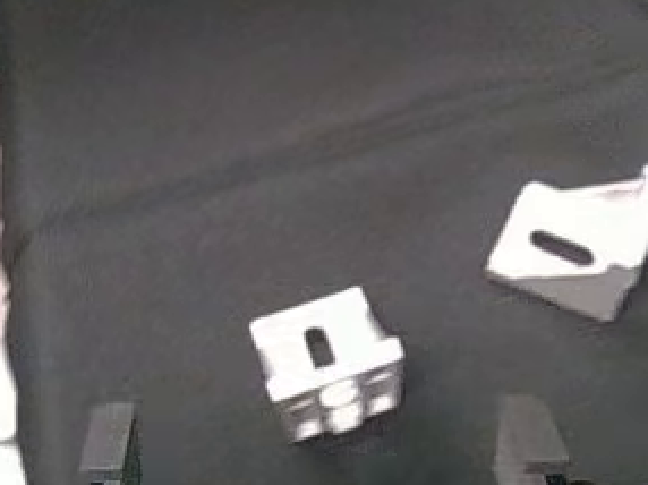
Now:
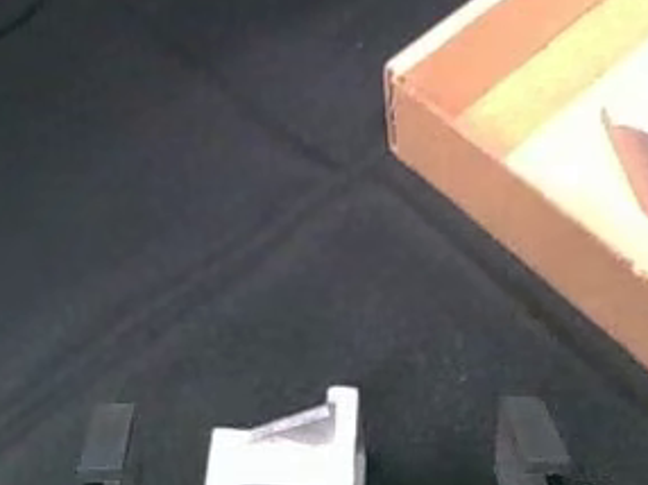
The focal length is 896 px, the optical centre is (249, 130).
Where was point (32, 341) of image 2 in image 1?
[398, 85]
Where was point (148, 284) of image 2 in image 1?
[498, 75]
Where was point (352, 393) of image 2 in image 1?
out of view
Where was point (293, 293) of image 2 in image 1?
[614, 117]
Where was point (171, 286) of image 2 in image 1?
[515, 82]
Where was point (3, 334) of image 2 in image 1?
[376, 74]
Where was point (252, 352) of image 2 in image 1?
[569, 146]
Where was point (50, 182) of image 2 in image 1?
out of view
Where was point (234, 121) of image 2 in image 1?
out of view
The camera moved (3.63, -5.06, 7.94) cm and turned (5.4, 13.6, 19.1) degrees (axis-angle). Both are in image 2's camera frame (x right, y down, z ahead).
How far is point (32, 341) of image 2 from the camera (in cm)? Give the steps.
Match in image 1: (398, 85)
Lens distortion: small
Without the rotation = (398, 85) rotated by (-5.4, -13.6, -19.1) degrees = (179, 158)
Parallax in y = 158 − 341 = -183 px
Pixels from centre = 158 − 130 = 28 px
Depth = (focal length × move down − pixels from centre × move ahead) / parallax = (896 × (-5.06) − 28 × 7.94) / (-183) = (-4533.76 − 222.32) / (-183) = -4756.08 / (-183) = 26.0 cm
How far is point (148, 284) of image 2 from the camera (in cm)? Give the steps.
Match in image 1: (498, 75)
Lens distortion: small
Without the rotation = (498, 75) rotated by (-5.4, -13.6, -19.1) degrees = (266, 118)
Parallax in y = 118 − 284 = -166 px
Pixels from centre = 118 − 130 = -12 px
Depth = (focal length × move down − pixels from centre × move ahead) / parallax = (896 × (-5.06) − (-12) × 7.94) / (-166) = (-4533.76 − (-95.28)) / (-166) = -4438.48 / (-166) = 26.7 cm
